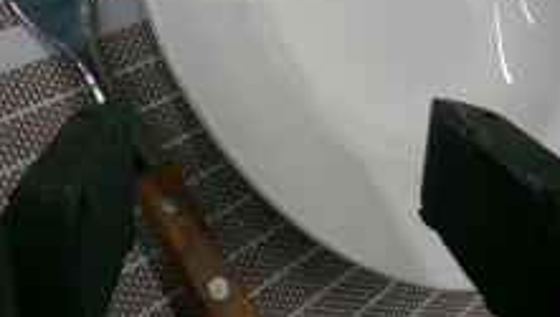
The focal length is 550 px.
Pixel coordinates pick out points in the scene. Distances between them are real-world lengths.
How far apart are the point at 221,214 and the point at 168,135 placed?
0.093 ft

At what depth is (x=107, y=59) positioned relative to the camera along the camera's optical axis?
0.502 ft

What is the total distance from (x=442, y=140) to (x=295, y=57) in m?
0.089

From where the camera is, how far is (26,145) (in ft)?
0.464

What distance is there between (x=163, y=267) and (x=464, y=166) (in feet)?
0.310

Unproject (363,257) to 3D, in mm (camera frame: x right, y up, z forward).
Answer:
(21, -25, 148)

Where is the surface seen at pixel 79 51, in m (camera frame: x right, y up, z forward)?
(-0.056, 0.030, 0.149)

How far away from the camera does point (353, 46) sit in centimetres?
19.4

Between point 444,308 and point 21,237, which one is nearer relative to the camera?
point 21,237

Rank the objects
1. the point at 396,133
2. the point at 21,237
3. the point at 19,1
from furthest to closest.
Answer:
the point at 396,133, the point at 19,1, the point at 21,237

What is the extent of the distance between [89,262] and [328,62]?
13.1cm

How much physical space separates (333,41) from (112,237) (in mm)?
127

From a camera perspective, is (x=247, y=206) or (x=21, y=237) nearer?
(x=21, y=237)

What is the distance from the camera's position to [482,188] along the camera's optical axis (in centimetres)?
8.8

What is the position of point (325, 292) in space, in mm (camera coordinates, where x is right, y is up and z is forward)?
(14, -42, 182)

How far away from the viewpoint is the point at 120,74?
0.513 ft

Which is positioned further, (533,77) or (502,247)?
(533,77)

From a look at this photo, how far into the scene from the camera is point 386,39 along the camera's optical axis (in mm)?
203

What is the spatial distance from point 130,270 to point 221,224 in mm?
30

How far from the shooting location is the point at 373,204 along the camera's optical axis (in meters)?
0.158

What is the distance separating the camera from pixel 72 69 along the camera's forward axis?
0.492 ft

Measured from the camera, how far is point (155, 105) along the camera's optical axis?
16.1cm

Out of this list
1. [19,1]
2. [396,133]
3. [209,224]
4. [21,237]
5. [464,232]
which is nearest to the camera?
[21,237]
